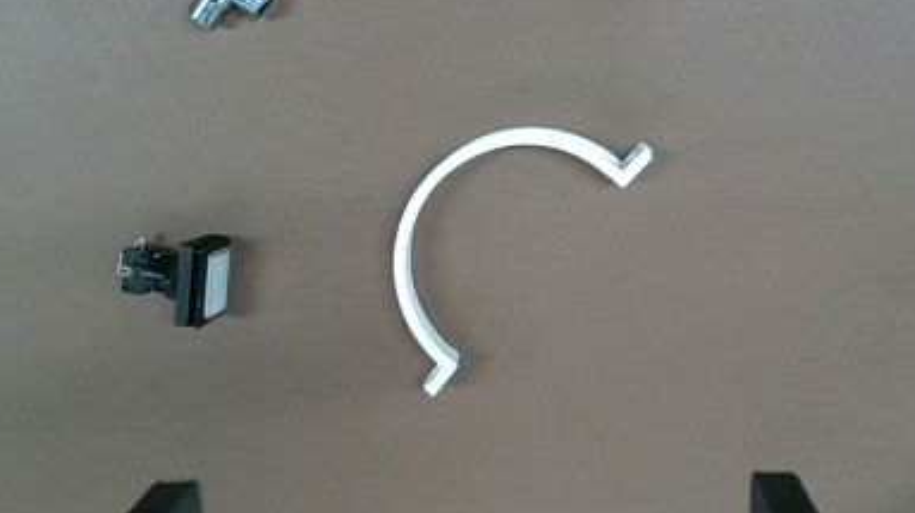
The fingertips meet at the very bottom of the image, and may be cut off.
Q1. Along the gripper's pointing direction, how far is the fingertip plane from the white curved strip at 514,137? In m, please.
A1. 0.391 m

